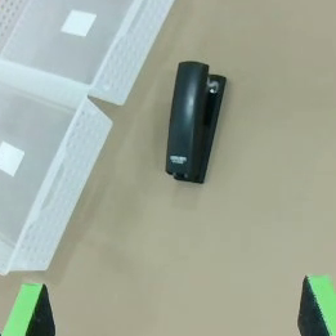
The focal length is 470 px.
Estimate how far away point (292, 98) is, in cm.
45.9
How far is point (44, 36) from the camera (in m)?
0.64
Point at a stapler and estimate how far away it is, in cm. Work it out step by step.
Location: (193, 118)
Opposite edges: (181, 181), (204, 63)
Span in the image = √((204 − 181)² + (181 − 63)²) = 120 px
True span ≈ 11.7 cm
Distance = focal length × true span / span in the image = 470 × 11.7 / 120 = 45.8 cm
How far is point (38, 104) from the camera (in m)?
0.61
